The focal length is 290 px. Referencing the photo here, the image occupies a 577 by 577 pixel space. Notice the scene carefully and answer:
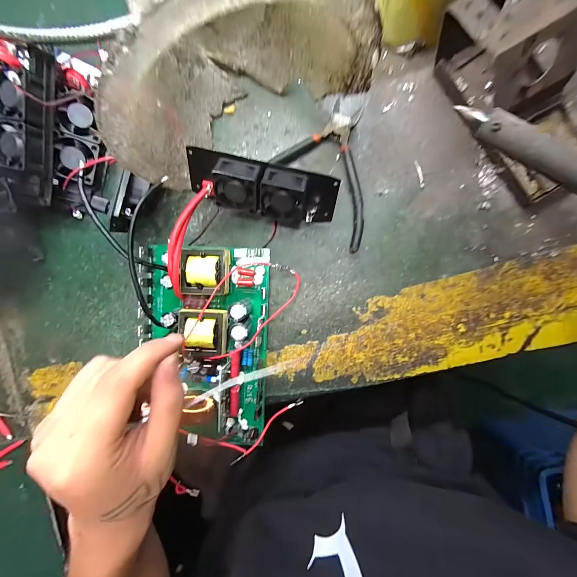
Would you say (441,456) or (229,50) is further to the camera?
(441,456)

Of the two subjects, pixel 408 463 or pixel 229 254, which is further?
pixel 408 463

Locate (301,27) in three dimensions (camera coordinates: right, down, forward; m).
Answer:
(0.011, -0.219, 0.243)

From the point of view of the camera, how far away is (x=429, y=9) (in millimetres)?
249

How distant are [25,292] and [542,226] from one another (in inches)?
21.66

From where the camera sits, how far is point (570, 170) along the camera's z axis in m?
0.18

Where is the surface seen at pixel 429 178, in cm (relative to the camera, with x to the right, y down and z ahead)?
(14.3, -11.1, 29.3)

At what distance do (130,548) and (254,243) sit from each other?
262 mm

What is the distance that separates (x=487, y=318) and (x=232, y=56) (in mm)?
368

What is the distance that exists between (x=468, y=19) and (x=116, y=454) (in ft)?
1.26

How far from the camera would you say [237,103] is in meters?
0.30

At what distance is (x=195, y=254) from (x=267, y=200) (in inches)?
3.40

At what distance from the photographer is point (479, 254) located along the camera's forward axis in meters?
0.29

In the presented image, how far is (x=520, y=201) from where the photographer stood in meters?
0.29

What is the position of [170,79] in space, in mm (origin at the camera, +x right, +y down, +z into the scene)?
(-108, -192, 267)

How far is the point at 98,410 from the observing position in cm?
15.6

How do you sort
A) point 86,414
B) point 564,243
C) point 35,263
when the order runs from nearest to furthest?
point 86,414 → point 564,243 → point 35,263

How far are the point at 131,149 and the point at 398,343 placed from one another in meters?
0.30

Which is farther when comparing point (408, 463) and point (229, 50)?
point (408, 463)

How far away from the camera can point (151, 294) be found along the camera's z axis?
1.013 ft

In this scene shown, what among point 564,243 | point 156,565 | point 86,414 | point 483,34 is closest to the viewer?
point 86,414

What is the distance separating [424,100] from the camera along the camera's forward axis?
0.29 m

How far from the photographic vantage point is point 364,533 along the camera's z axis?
240 mm
